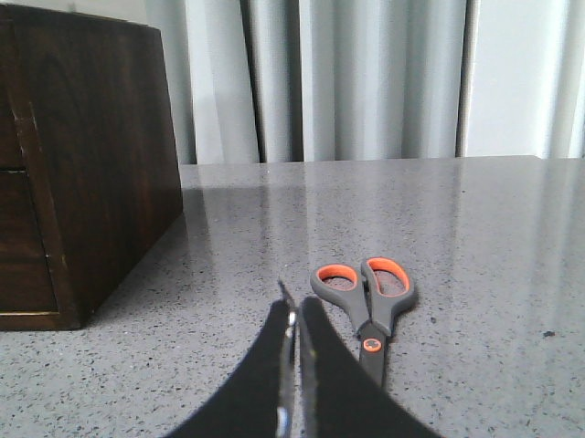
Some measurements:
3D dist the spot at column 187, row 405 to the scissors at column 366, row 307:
13 centimeters
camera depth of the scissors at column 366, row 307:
30 centimeters
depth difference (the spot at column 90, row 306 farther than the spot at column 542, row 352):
5 centimeters
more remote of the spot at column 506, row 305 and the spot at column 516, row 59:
the spot at column 516, row 59
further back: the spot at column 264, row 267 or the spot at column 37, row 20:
the spot at column 264, row 267
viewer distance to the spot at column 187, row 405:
24 centimeters
